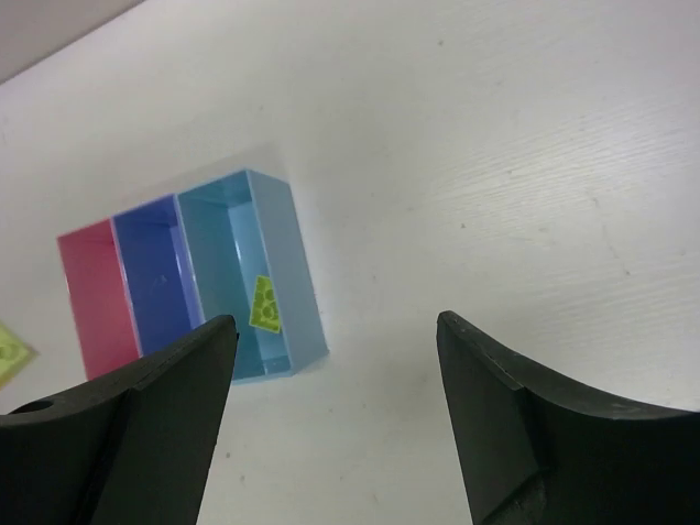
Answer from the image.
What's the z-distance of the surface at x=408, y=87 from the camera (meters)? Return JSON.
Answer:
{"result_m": 0.368}
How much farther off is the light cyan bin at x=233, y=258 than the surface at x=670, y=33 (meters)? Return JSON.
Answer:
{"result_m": 0.113}
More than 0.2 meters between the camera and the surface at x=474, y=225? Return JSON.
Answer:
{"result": true}
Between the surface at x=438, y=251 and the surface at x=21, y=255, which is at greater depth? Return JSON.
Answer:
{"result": "surface at x=21, y=255"}
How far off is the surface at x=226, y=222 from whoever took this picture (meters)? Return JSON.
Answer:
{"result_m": 0.420}
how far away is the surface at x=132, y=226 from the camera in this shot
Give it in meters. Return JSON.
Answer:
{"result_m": 0.409}
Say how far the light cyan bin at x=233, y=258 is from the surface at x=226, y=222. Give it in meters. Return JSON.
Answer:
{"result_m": 0.035}
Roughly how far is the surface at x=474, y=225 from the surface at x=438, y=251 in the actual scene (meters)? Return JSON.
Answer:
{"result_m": 0.036}
